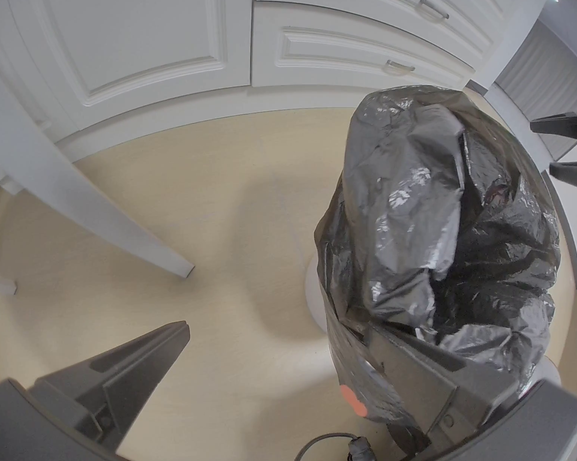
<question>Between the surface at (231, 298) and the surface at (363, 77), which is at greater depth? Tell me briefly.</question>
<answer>Farther: the surface at (363, 77)</answer>
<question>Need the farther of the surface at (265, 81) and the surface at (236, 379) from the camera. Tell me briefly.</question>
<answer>The farther one is the surface at (265, 81).</answer>
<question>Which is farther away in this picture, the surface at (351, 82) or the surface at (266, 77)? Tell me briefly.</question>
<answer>the surface at (351, 82)</answer>
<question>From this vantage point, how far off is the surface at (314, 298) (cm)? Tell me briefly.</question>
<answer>Around 30.6 cm.</answer>
